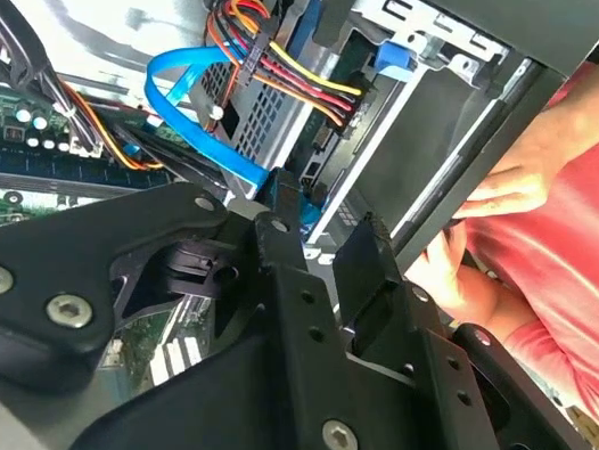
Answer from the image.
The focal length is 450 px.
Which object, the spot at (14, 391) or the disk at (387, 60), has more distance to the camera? The disk at (387, 60).
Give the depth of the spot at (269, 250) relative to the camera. 10.2 centimetres.
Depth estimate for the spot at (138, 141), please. 27.0 centimetres.
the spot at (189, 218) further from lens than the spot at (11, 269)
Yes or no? Yes.
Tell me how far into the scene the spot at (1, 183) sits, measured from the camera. 28.9 centimetres.
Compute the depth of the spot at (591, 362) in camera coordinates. 66.1 centimetres.
